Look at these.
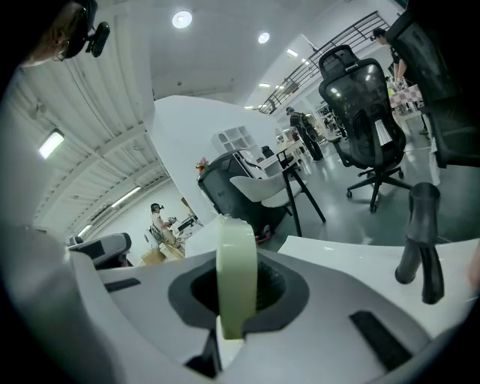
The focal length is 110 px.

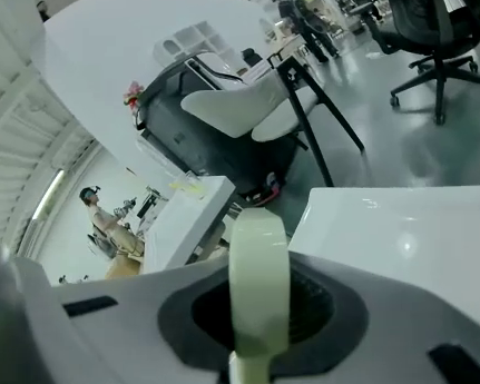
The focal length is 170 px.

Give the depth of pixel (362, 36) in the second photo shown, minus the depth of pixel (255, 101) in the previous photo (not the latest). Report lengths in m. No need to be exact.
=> -4.0
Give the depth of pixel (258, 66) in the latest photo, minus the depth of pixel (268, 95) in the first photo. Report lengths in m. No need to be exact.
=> -3.3
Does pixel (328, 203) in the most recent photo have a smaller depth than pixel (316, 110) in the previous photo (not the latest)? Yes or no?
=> yes
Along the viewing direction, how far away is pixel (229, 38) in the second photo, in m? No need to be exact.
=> 2.2
